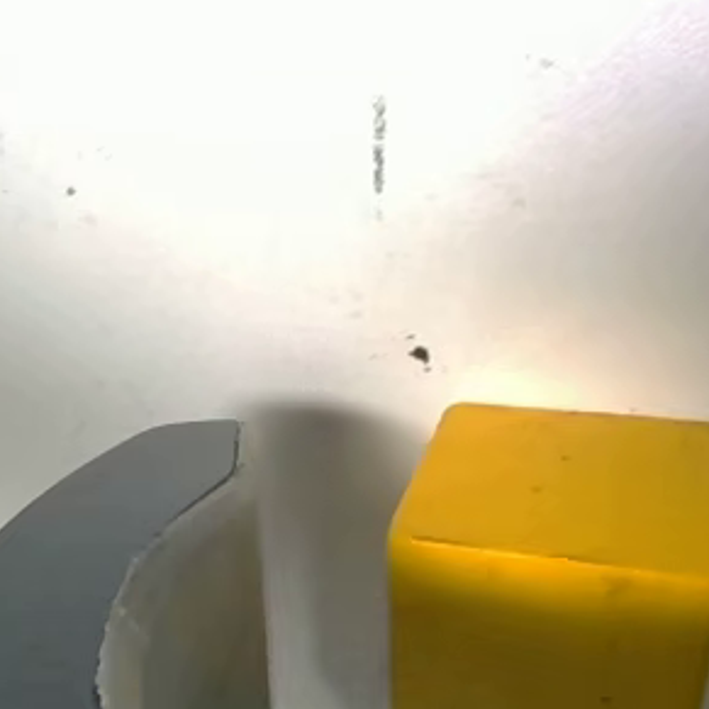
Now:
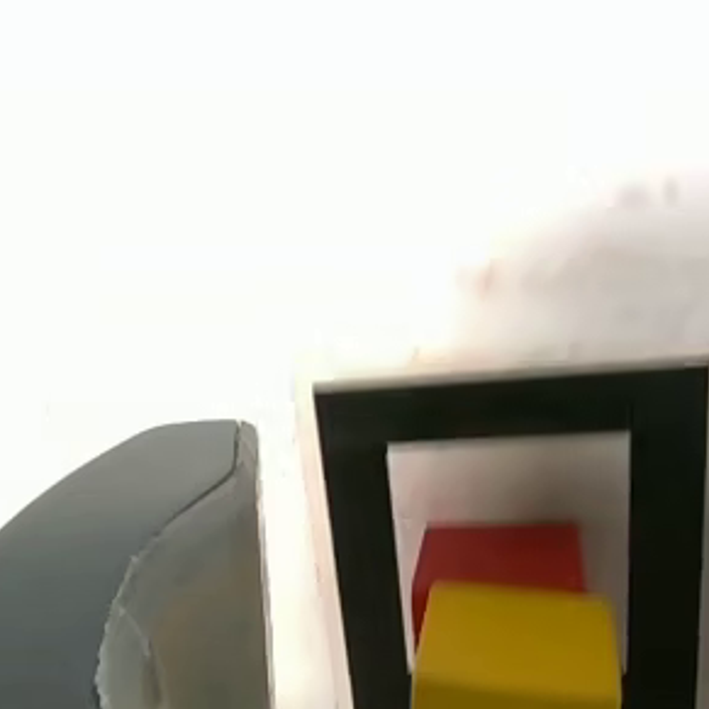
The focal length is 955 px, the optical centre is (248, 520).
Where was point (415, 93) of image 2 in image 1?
out of view
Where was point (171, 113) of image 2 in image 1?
out of view
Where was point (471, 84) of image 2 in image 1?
out of view
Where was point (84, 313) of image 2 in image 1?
out of view
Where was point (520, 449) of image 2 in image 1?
out of view
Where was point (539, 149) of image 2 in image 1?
out of view
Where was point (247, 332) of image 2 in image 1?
out of view
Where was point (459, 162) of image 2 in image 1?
out of view
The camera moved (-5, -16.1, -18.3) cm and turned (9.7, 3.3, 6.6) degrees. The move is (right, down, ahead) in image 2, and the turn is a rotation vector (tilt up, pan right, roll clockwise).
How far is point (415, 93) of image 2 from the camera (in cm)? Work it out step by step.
Match in image 1: out of view, so can't triangulate
Estimated depth: about 21.9 cm
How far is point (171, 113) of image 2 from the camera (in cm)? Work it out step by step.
Match in image 1: out of view, so can't triangulate
Estimated depth: about 23.4 cm
